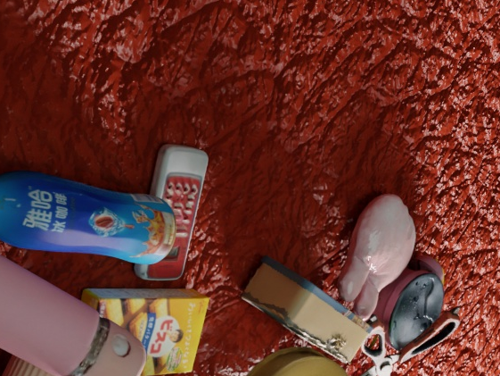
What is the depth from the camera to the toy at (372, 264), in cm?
104.5
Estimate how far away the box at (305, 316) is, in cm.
96.2
